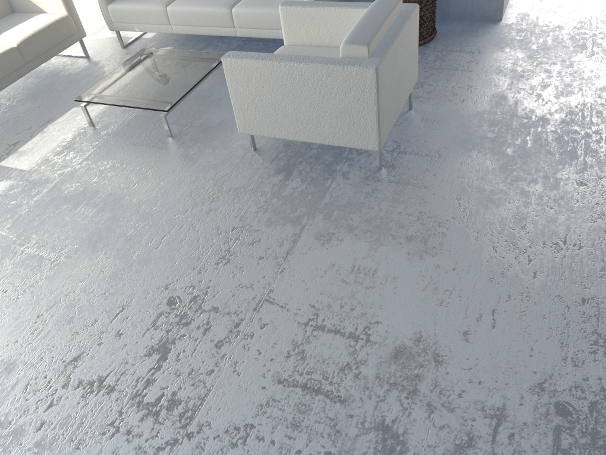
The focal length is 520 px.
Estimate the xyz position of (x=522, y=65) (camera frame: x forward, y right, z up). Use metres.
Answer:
(3.33, 1.39, 1.03)

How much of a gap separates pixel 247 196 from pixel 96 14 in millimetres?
3561

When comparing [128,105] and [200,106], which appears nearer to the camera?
[128,105]

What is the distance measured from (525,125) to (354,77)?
1101mm

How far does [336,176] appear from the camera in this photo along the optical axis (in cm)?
272

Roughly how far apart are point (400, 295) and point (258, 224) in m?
0.79

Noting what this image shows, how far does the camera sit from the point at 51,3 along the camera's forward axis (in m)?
4.10

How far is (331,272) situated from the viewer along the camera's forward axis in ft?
7.34

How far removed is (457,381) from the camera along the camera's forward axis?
1791 millimetres

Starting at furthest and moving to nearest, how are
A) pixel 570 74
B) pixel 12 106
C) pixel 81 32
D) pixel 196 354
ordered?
pixel 81 32 > pixel 12 106 > pixel 570 74 > pixel 196 354

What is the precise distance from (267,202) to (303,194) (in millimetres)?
186

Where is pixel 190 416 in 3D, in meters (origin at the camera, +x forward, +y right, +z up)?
(1.82, -0.39, -0.66)

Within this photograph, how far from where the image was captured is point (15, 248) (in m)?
2.63

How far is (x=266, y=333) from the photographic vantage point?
6.70 ft

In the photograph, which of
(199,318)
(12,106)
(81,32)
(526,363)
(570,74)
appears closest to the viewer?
(526,363)

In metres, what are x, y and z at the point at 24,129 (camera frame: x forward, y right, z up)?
(3.55, -1.89, 0.66)

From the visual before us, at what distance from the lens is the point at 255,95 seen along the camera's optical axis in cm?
264

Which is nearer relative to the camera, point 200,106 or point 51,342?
point 51,342

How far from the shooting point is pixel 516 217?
234 centimetres

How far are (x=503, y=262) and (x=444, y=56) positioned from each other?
1.92 metres

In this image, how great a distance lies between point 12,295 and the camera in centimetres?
238

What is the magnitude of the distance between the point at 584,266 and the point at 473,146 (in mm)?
923

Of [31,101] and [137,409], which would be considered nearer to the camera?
[137,409]
